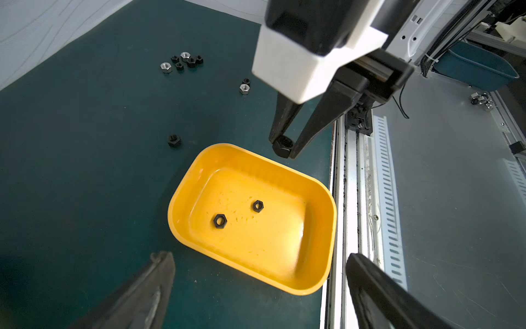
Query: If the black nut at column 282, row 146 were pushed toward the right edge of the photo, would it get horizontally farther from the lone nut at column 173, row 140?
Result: Yes.
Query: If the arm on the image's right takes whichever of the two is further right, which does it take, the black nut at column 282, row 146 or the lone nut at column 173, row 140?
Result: The black nut.
